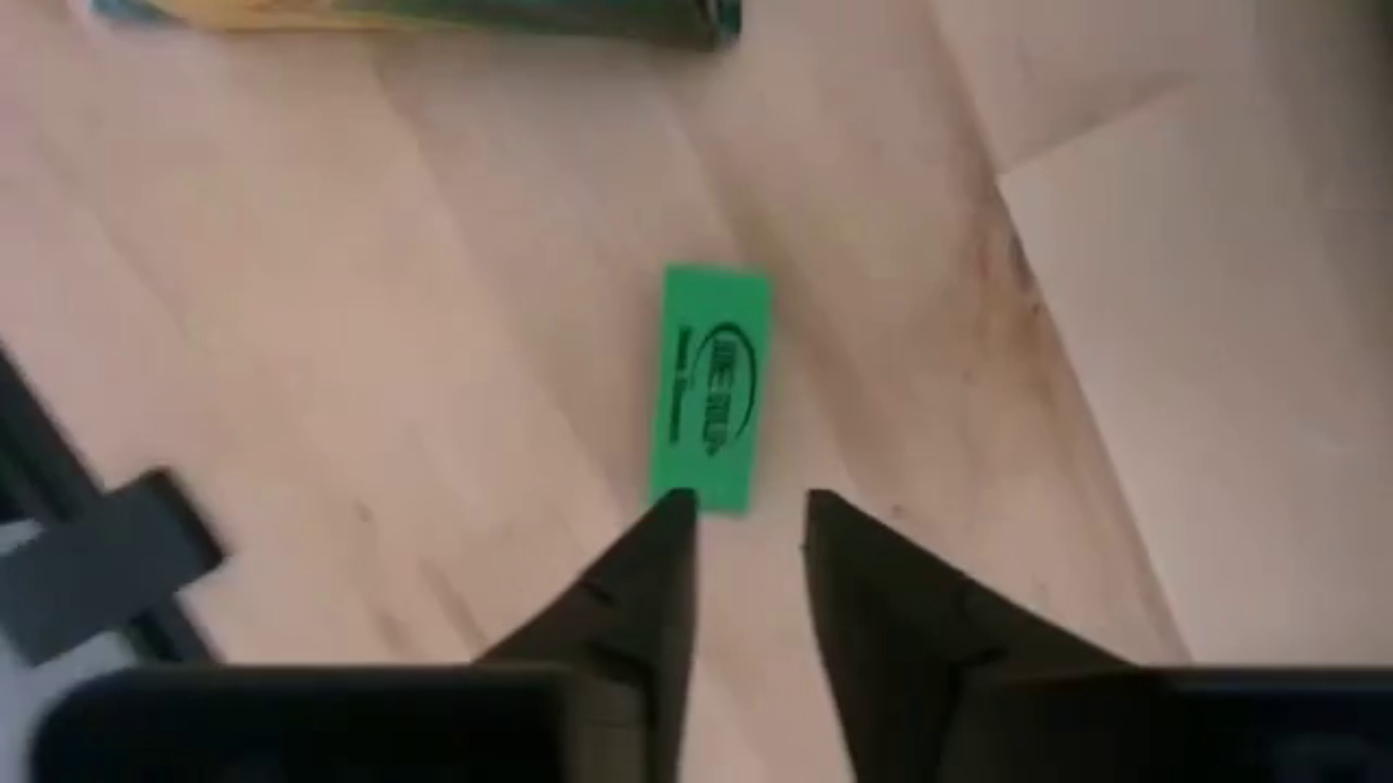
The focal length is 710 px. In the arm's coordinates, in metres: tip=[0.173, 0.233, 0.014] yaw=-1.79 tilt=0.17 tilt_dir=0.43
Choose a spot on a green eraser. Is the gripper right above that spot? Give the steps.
Green eraser: at (712, 386)
Spot straight below the gripper: (759, 464)
Error right in the image ~ -0.009 m
Error up in the image ~ 0.016 m
Image right, in the arm's axes = (cos(yaw), sin(yaw)) = (cos(-1.79), sin(-1.79)) = (-0.217, -0.976)
Image up, in the arm's axes = (-sin(yaw), cos(yaw)) = (0.976, -0.217)
Move = error right * image right + error up * image up = -0.009 * (-0.217, -0.976) + 0.016 * (0.976, -0.217) = (0.018, 0.005) m
Target = tip + move = (0.173, 0.233) + (0.018, 0.005) = (0.191, 0.238) m
Length of the move = sqrt(0.018**2 + 0.005**2) = 0.019 m
Lined up (within 0.02 m)? 0.019 < 0.02, so yes
